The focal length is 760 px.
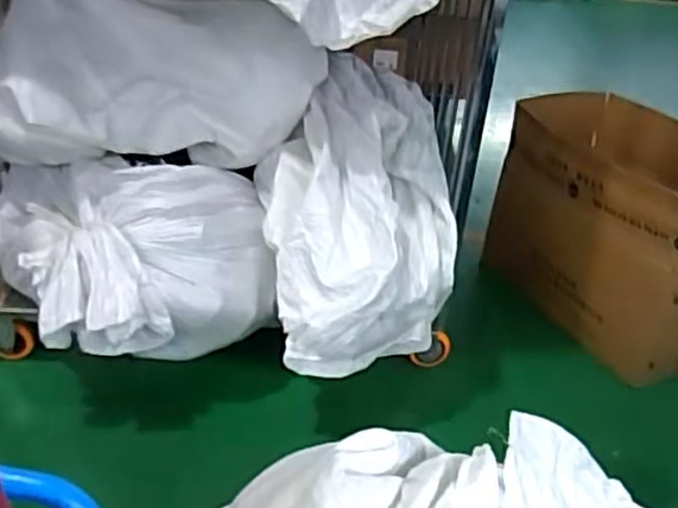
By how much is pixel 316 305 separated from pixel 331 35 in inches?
19.96

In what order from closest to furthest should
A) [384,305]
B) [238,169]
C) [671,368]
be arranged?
[384,305] < [238,169] < [671,368]

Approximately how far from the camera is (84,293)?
145.2 cm

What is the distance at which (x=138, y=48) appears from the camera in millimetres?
1620

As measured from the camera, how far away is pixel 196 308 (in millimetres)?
1538

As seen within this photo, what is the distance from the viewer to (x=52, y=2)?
160.5 cm

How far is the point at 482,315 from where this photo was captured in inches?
83.21

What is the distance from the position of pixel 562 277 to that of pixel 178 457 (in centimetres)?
104.4

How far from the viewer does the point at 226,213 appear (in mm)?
1606

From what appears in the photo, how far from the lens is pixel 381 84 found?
1896 mm

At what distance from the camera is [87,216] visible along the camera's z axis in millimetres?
1591

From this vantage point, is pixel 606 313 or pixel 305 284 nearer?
pixel 305 284

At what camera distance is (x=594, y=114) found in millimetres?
2171

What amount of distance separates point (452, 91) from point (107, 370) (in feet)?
5.568

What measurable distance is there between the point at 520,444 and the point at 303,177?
84.2 centimetres

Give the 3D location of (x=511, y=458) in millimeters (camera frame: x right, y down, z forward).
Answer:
(171, 204, 750)

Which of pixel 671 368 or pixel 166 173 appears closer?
pixel 166 173

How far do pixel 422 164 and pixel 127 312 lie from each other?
670 mm

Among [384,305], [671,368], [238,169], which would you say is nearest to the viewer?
[384,305]

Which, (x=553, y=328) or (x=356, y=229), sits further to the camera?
(x=553, y=328)

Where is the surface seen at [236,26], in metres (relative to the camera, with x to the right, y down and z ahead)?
(-0.224, -0.500, 1.679)

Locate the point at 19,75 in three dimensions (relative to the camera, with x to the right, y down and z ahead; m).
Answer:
(-0.625, -0.350, 1.508)

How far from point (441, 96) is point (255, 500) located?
2.400 metres
